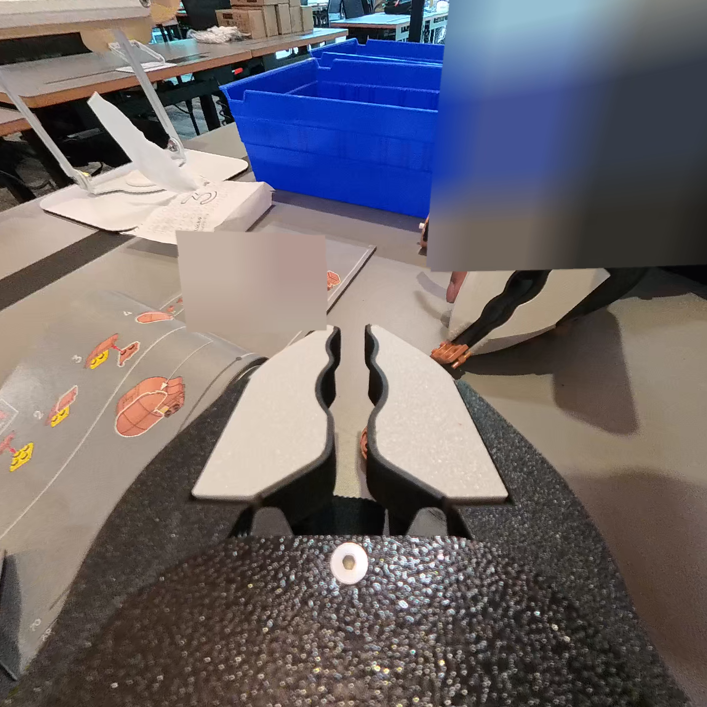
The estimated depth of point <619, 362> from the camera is 21.9 centimeters.
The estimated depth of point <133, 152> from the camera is 33.3 centimeters.
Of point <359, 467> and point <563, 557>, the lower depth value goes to point <563, 557>.
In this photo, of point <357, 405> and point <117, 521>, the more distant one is point <357, 405>.
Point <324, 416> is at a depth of 8.1 centimeters.
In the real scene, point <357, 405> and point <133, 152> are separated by 37.3 centimeters, point to point.
